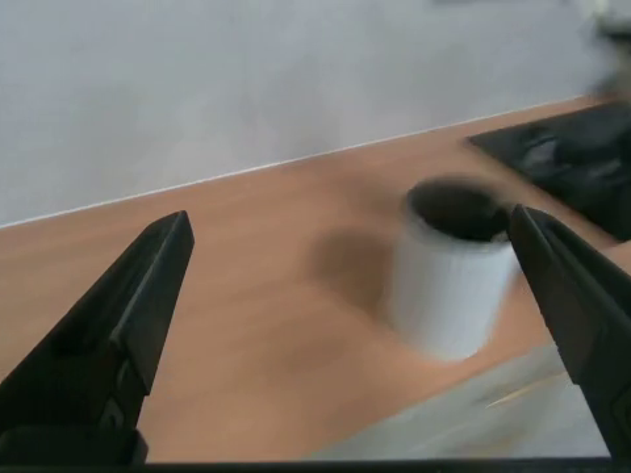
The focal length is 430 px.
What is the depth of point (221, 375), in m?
0.559
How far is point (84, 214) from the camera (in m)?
0.799
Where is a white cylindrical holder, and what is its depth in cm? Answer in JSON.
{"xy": [455, 267], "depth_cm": 47.3}
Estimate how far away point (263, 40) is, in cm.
77.0
